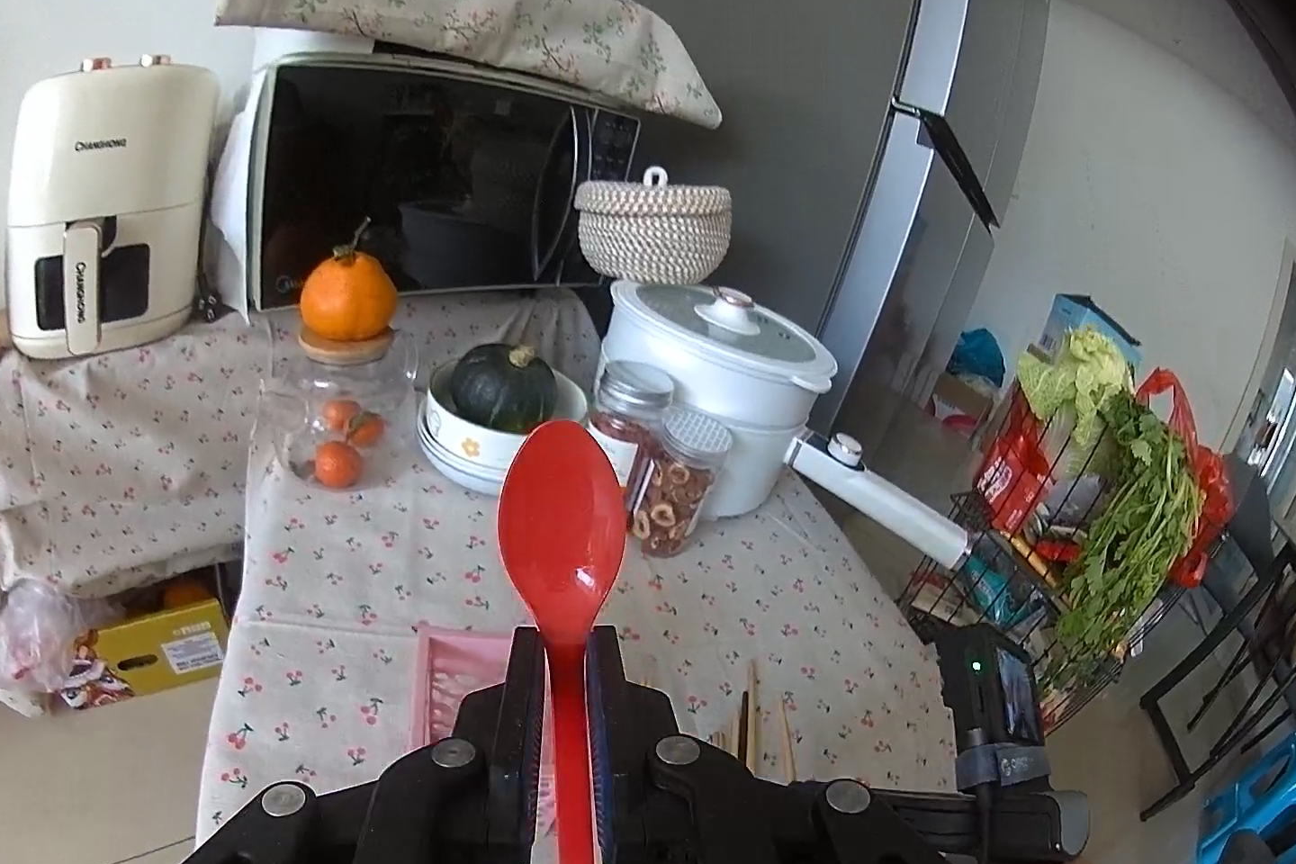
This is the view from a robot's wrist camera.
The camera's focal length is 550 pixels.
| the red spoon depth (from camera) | 13.2 centimeters. |
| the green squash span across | 9.7 centimeters. |
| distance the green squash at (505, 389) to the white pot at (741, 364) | 20.0 centimeters. |
